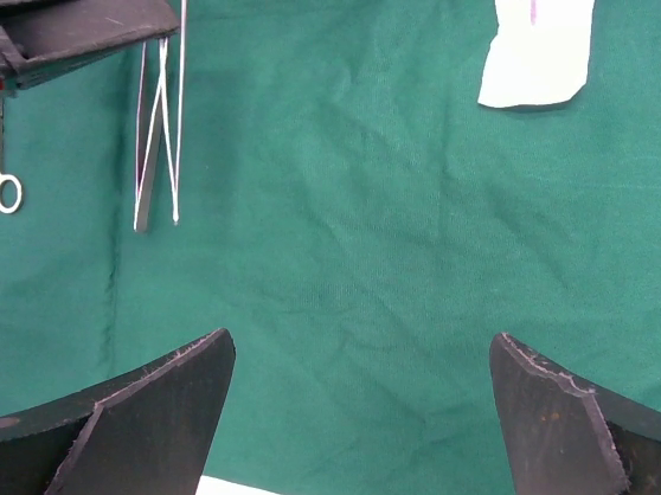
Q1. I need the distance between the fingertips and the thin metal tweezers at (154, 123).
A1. 9.8 inches

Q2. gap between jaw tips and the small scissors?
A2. 13.9 inches

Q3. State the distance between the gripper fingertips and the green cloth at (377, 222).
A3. 5.2 inches

